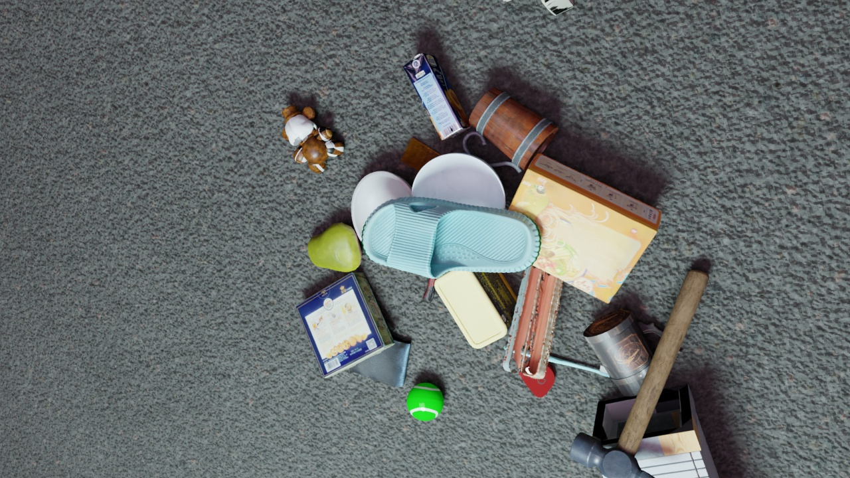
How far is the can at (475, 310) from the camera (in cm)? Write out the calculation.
Edges: (451, 271), (496, 341)
Real span parallel to the image plane ≈ 13.2 cm
Span in pixels = √((496 - 451)² + (341 - 271)²) = 83 px
Focal length ≈ 610 px
Distance = focal length · real span / span in pixels = 610 · 13.2 / 83 = 97.0 cm
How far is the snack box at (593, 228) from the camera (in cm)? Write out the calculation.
Edges: (513, 196), (639, 259)
Real span parallel to the image plane ≈ 20.7 cm
Span in pixels = √((639 - 513)² + (259 - 196)²) = 141 px
Distance = focal length · real span / span in pixels = 610 · 20.7 / 141 = 89.6 cm
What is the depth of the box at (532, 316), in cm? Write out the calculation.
Edges: (545, 271), (522, 372)
Real span parallel to the image plane ≈ 15.8 cm
Span in pixels = √((545 - 522)² + (372 - 271)²) = 104 px
Distance = focal length · real span / span in pixels = 610 · 15.8 / 104 = 92.7 cm
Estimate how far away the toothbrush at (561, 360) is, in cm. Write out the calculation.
Edges: (504, 358), (608, 374)
Real span parallel to the image plane ≈ 17.3 cm
Span in pixels = √((608 - 504)² + (374 - 358)²) = 105 px
Distance = focal length · real span / span in pixels = 610 · 17.3 / 105 = 100.5 cm
